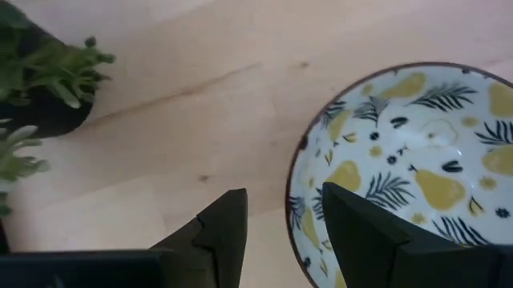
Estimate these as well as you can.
The horizontal and vertical correction to target the pear-patterned mini bowl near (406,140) is eight centimetres right and one centimetre up.
The pear-patterned mini bowl lies ahead of the gripper tips, along the gripper axis, by five centimetres.
